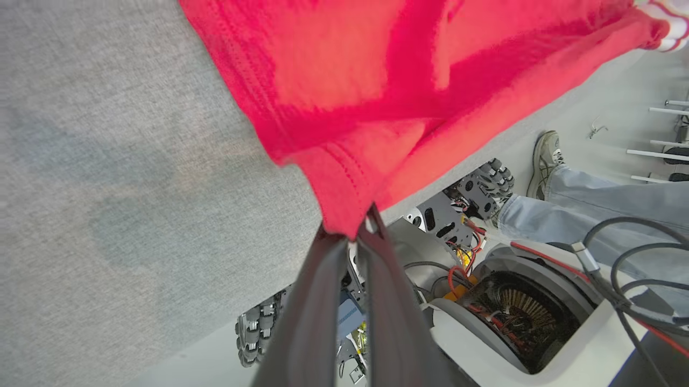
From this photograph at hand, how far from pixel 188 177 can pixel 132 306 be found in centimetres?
9.7

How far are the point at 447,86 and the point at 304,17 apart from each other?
0.109 metres

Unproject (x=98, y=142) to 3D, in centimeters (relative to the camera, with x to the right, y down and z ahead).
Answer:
(-12.3, -2.2, 12.6)

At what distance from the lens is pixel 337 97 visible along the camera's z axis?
0.563ft

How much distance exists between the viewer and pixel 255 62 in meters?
0.146

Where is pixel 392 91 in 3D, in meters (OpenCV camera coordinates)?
(0.034, -0.066, 0.184)

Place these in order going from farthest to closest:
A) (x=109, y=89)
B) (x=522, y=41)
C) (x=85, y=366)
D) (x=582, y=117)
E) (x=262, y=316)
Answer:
(x=582, y=117), (x=262, y=316), (x=522, y=41), (x=85, y=366), (x=109, y=89)

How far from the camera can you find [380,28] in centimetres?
16.8

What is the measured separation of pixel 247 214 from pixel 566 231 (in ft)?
3.078

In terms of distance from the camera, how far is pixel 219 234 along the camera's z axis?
0.573 ft

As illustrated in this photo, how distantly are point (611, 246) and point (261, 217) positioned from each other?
85.3 centimetres

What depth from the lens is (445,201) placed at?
0.667 meters

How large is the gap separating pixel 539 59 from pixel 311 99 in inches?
7.28

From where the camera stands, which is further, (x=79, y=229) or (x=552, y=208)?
(x=552, y=208)

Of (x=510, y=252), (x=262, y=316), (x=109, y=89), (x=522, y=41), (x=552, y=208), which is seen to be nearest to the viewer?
(x=109, y=89)

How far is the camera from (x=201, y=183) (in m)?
0.156

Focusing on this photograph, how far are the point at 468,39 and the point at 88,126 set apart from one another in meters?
0.245

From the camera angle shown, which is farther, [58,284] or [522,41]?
[522,41]

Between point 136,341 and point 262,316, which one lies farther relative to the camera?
point 262,316

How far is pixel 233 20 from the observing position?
0.133m

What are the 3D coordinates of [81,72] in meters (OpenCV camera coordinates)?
(-0.121, -0.052, 0.114)

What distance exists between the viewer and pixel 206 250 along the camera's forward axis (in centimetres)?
17.5

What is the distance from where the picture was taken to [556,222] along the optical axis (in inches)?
31.41
